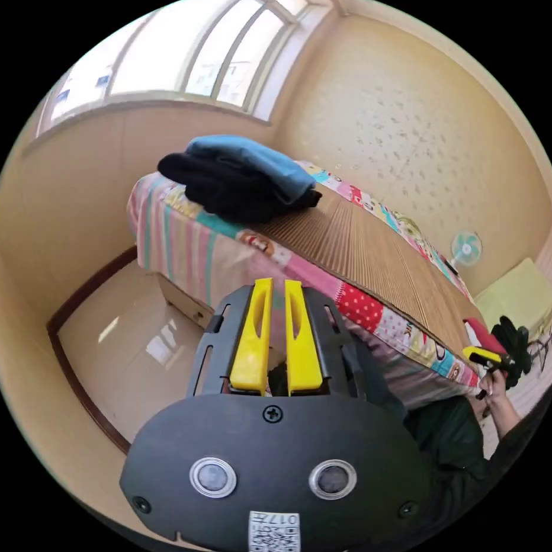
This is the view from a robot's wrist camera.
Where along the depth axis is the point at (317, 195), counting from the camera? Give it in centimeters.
49.8

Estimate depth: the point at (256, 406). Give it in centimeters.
4.5

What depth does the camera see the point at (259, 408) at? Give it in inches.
1.8

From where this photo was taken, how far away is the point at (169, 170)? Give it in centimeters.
26.8

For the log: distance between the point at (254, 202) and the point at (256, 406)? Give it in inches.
12.5

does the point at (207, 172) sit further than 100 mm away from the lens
yes

